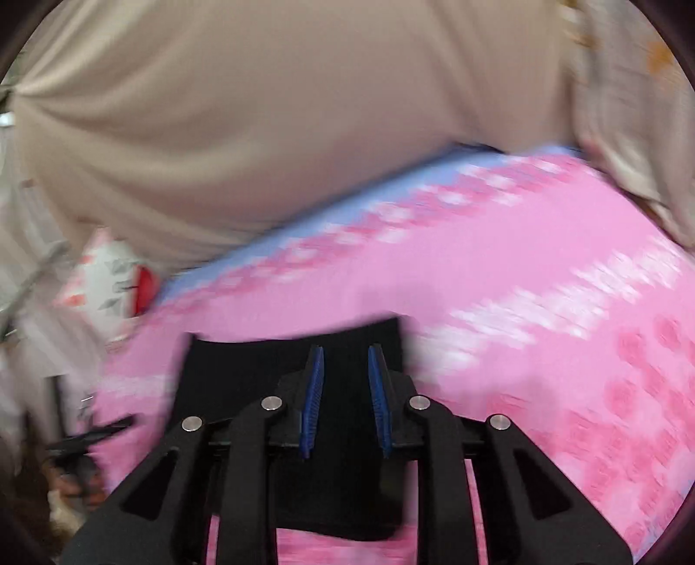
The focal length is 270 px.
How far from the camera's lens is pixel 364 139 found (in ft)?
1.392

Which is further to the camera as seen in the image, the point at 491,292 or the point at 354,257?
the point at 354,257

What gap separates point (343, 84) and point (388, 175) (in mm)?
223

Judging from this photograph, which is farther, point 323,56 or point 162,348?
point 162,348

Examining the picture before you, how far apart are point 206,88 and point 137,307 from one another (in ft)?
2.389

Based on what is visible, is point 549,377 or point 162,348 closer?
point 549,377

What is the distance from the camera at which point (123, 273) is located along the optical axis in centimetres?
66.1

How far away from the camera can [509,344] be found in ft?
0.634

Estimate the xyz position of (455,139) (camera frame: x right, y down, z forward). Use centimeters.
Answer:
(21.7, -28.1, 44.0)

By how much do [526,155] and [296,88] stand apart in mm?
428

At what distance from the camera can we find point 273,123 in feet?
1.267

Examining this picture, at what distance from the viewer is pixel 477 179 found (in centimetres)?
40.0

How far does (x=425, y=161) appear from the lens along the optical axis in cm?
50.0

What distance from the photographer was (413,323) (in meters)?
0.261

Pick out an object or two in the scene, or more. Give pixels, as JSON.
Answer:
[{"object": "pants", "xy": [243, 374]}]

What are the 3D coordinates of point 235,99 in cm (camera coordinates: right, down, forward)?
(-18.6, -31.0, 34.7)

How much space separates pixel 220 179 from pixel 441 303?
18.18 inches

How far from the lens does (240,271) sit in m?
0.567
